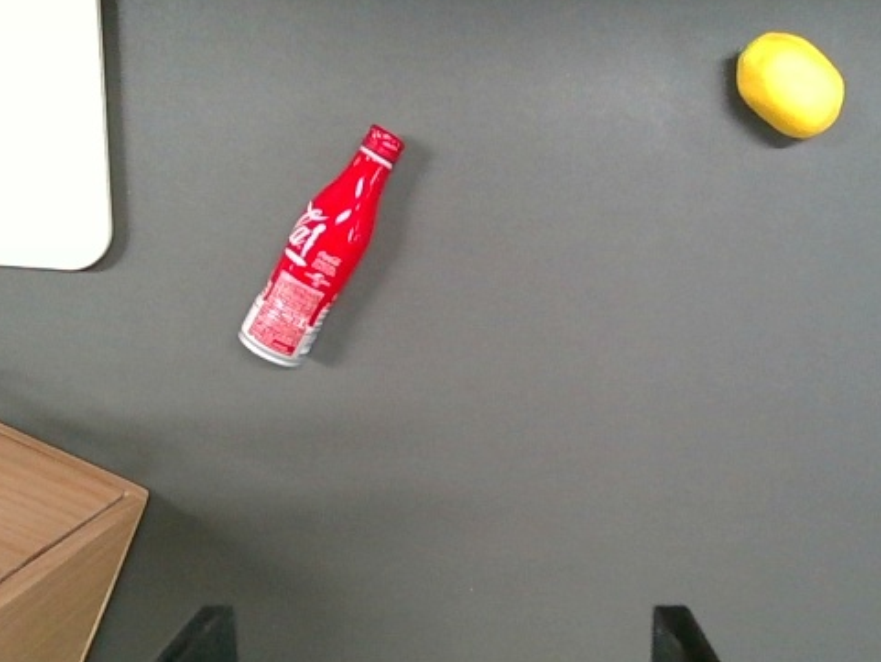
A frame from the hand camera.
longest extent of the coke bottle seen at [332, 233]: 19 centimetres
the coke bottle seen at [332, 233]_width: 5 centimetres
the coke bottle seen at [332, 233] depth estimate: 51 centimetres
